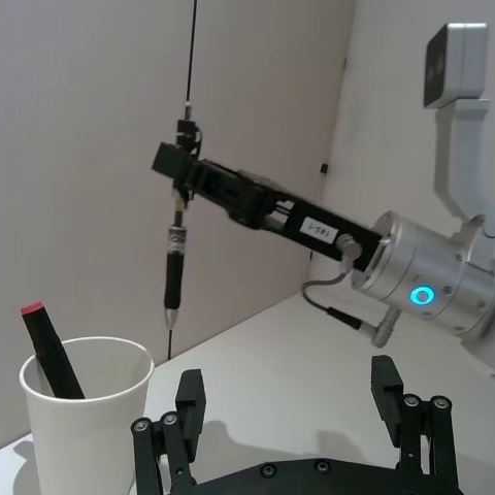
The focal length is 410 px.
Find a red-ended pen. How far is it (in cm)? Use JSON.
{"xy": [48, 350], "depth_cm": 28.8}
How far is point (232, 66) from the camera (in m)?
0.50
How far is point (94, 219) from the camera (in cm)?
37.8
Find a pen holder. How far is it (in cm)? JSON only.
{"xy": [83, 440], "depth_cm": 26.1}
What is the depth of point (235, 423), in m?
0.42
